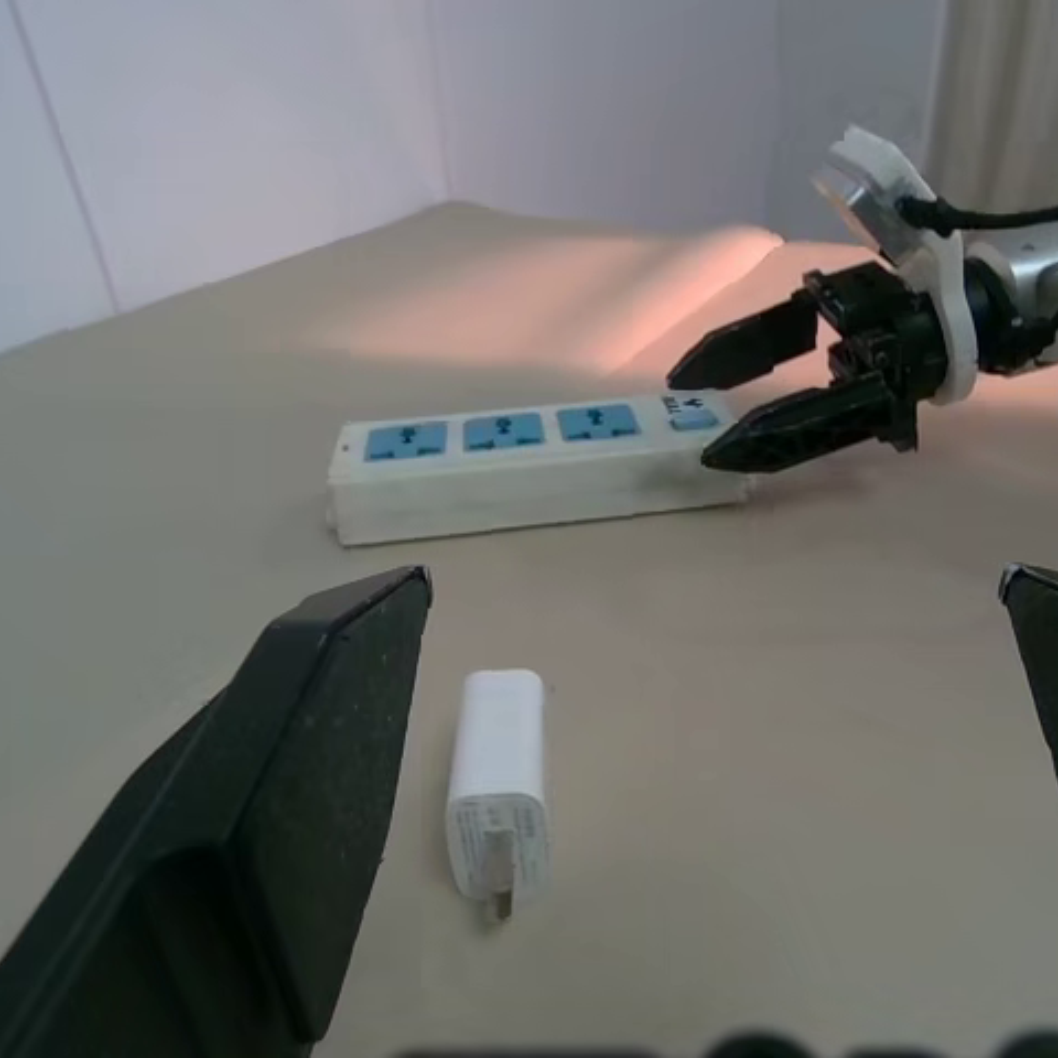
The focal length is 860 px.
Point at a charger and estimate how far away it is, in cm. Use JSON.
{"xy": [497, 816], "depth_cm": 21.1}
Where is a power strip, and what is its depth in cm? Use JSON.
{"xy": [448, 474], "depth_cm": 36.3}
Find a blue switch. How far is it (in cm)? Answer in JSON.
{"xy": [415, 439], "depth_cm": 38.0}
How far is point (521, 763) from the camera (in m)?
0.21
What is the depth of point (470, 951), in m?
0.21
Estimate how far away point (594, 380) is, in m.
0.52
